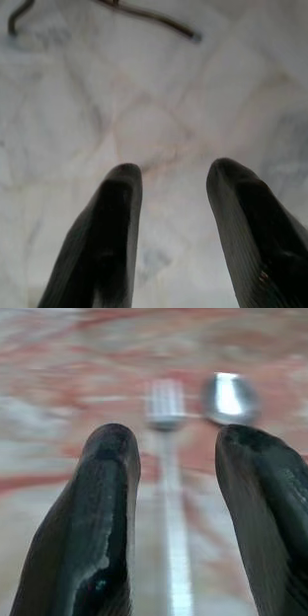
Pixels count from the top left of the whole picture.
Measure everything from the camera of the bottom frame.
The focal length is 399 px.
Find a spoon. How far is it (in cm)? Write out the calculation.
Pixel: (230, 396)
Edge pixels: (202, 398), (257, 398)
Size in the image = 257 - 202 = 55 px
True size: about 3.9 cm
Depth = focal length * true size / size in the image = 399 * 3.9 / 55 = 28.3 cm
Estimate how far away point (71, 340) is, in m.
0.443
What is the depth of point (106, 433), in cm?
9.4
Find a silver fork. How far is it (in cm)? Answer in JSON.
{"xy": [167, 477], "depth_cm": 23.0}
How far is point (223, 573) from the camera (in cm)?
17.7
